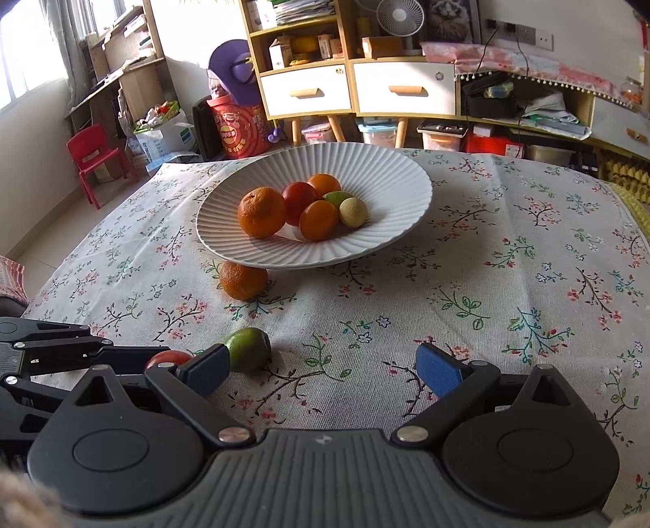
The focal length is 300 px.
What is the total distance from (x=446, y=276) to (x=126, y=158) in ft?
6.615

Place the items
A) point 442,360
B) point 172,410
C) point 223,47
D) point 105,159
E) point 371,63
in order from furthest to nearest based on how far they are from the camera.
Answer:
point 105,159 → point 223,47 → point 371,63 → point 442,360 → point 172,410

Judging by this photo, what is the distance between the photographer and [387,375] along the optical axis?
16.1 cm

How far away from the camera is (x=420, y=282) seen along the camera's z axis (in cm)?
20.5

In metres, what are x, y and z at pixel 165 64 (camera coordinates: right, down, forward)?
(-0.938, -1.264, 1.296)

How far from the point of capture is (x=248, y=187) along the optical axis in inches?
11.73

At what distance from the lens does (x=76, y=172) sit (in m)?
1.679

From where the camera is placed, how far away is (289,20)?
78.9cm

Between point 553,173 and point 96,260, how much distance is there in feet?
1.993

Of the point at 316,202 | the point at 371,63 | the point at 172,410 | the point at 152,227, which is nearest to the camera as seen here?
the point at 172,410

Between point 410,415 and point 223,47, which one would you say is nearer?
point 410,415

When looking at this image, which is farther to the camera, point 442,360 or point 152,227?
point 152,227

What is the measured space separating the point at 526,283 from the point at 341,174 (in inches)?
8.19

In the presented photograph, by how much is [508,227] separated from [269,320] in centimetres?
21.3

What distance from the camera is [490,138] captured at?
34.60 inches

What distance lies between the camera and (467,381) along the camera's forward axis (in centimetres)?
7.5

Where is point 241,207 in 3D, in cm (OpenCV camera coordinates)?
(-6.4, -5.5, 23.1)

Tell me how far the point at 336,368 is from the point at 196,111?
140.4 centimetres

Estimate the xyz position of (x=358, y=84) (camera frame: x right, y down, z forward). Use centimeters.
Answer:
(13.1, -68.1, 91.5)

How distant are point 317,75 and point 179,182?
2.606 ft

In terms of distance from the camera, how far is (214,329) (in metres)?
0.211

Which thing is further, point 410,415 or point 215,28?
point 215,28

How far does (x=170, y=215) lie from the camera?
1.172 feet
